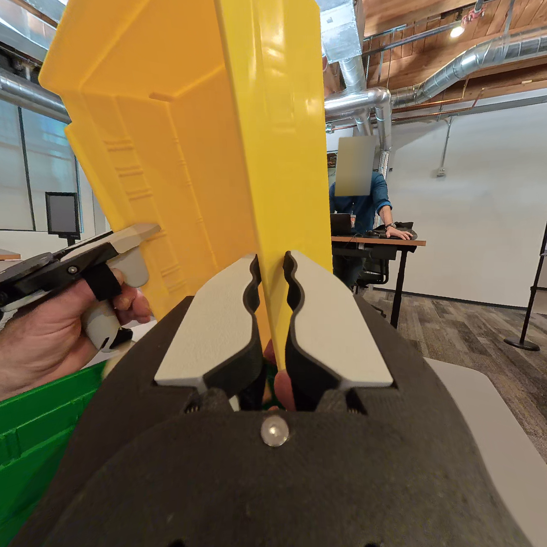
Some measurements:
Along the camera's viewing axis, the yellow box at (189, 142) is 24.2 cm out.
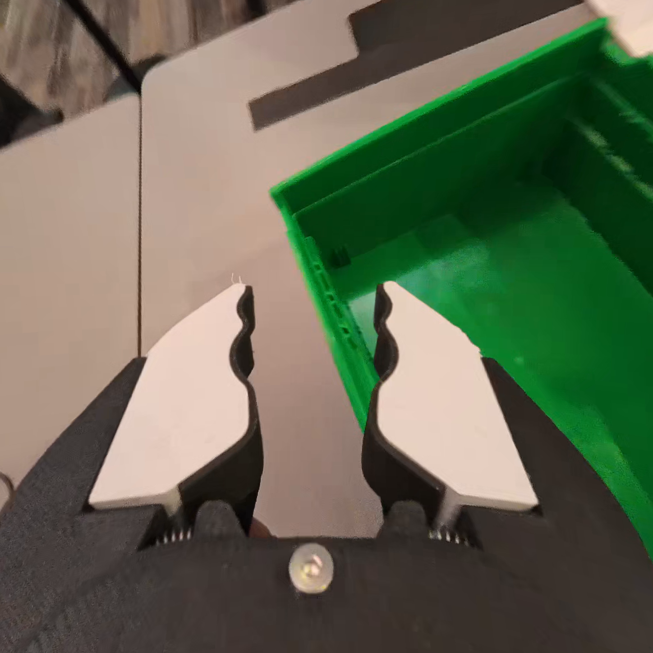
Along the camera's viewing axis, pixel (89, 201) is 42.0 cm out.
